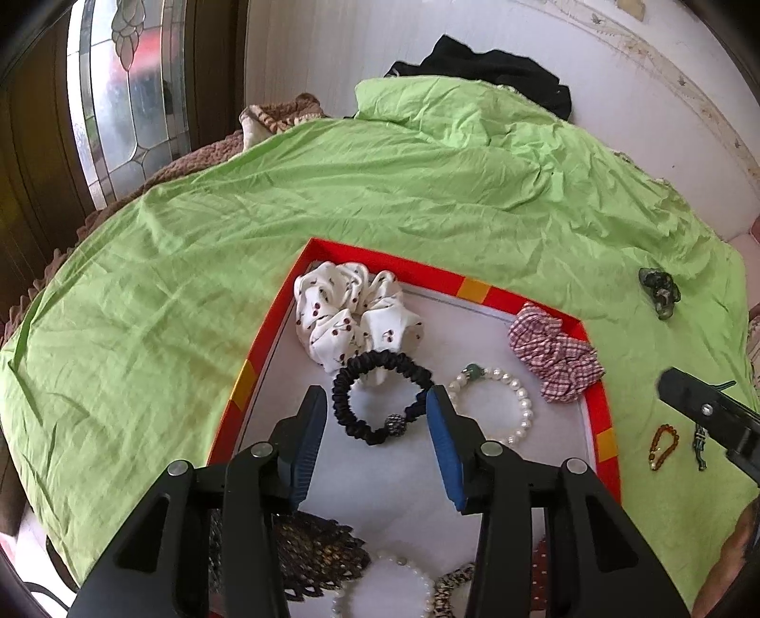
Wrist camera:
**Before I do anything, I need to know how wide the dark gauzy scrunchie near <394, 361> is.
a: 26 millimetres b: 53 millimetres c: 13 millimetres d: 107 millimetres**
b

**i need the depth for the dark gauzy scrunchie near <394, 361>
a: 161 millimetres b: 86 millimetres**
a

**If you stretched a string from the dark gauzy scrunchie near <394, 361> straight to the green bedsheet near <407, 157>, how long would it be?
a: 1087 millimetres b: 325 millimetres c: 595 millimetres**
b

